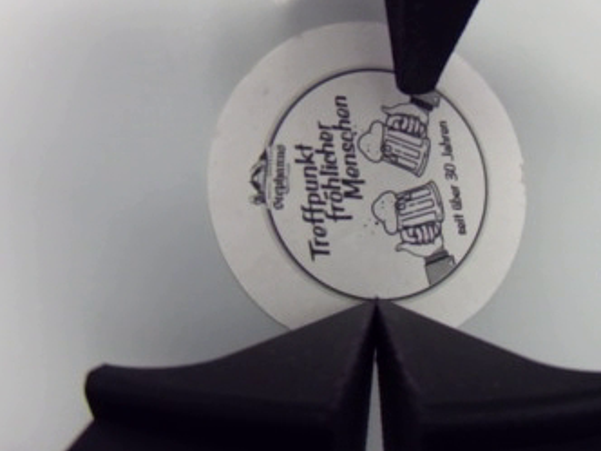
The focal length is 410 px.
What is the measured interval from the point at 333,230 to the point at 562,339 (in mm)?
95

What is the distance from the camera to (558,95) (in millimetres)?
129

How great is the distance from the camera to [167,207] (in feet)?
0.365

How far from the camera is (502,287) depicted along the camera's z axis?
0.403 ft

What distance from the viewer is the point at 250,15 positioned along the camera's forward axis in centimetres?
11.6

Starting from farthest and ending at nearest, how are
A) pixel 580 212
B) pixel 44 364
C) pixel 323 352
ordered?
pixel 580 212 > pixel 44 364 > pixel 323 352

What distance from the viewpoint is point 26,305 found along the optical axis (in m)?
0.105

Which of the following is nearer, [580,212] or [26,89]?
[26,89]

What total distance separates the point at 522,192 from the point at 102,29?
15.0 centimetres

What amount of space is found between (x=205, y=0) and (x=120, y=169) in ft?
0.190

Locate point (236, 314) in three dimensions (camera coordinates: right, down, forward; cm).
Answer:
(-1.8, 2.5, 11.3)

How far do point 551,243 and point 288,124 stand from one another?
0.325 ft

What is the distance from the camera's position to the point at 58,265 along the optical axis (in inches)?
4.20

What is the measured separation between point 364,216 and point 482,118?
0.175ft

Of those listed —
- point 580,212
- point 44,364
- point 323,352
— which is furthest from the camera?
point 580,212

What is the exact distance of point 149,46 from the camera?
4.39 inches

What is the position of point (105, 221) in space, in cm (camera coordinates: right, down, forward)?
(-5.6, 0.0, 10.9)

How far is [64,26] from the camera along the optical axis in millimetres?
108

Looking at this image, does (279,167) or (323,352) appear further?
(279,167)

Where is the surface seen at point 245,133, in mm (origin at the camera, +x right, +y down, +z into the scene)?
(-16, -26, 114)

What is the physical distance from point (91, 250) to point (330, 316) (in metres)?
0.072

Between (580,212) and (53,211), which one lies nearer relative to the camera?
(53,211)

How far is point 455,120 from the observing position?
0.403 feet
